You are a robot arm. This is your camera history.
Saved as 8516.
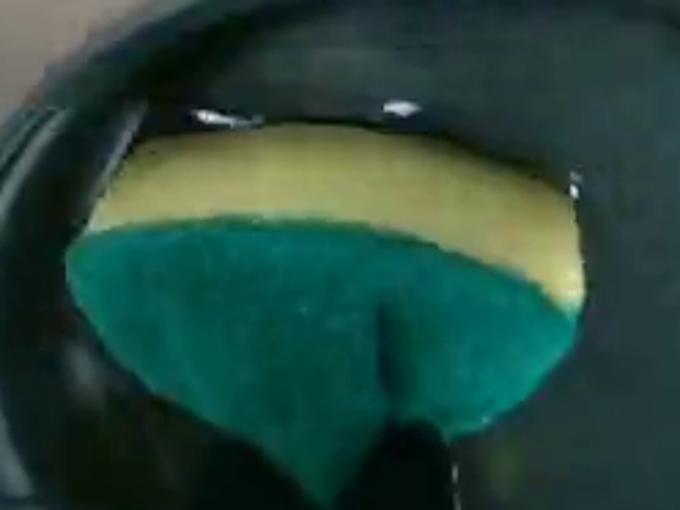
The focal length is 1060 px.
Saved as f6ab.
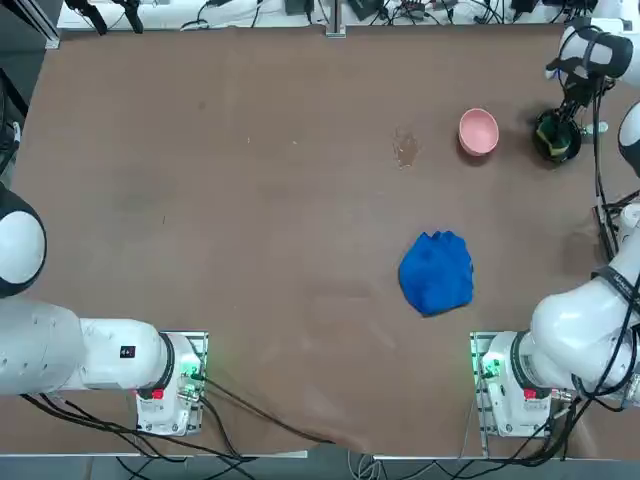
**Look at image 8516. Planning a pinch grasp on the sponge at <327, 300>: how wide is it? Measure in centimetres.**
6.4

